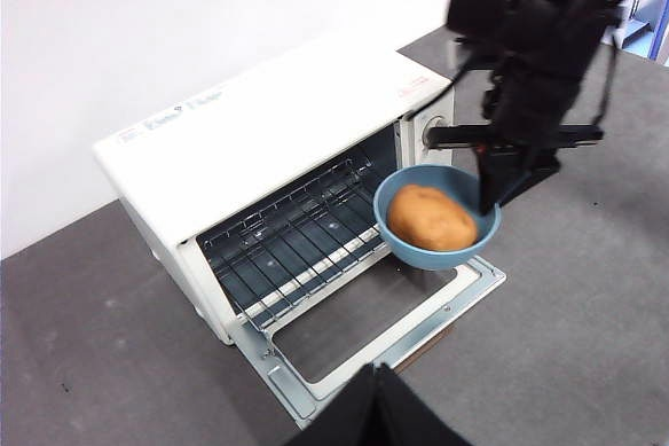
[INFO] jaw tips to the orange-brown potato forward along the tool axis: 0.407 m.
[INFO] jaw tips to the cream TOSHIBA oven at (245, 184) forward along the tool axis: 0.398 m.
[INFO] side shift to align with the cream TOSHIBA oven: Left 0.126 m.
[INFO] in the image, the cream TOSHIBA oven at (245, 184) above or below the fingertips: Above.
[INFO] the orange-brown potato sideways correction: Right 0.051 m.
